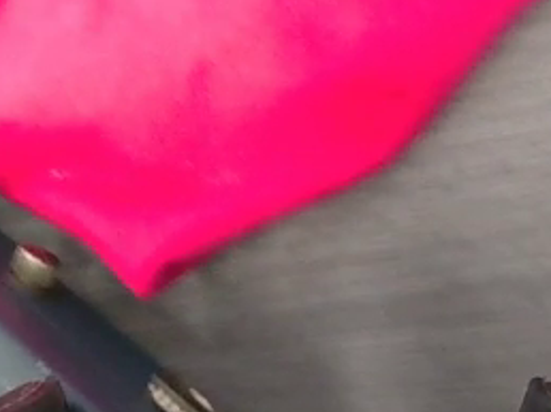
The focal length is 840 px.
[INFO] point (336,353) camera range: 17.8 cm
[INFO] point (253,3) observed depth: 17.9 cm
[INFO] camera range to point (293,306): 18.4 cm
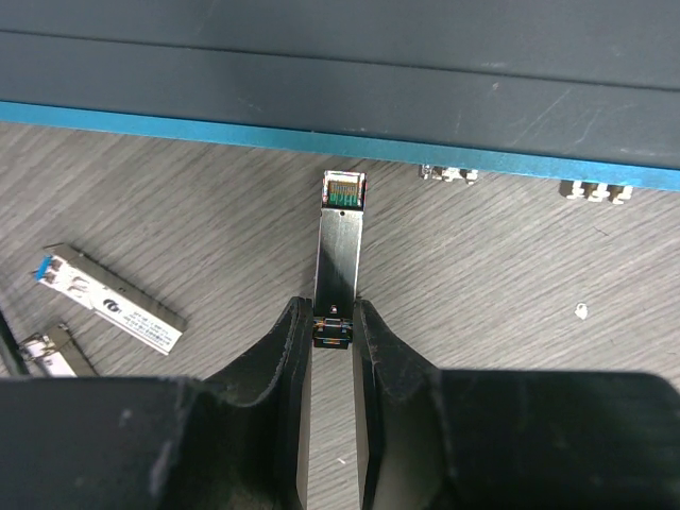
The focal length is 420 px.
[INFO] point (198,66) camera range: 9.4 cm
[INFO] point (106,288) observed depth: 15.2 cm
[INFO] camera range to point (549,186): 13.6 cm
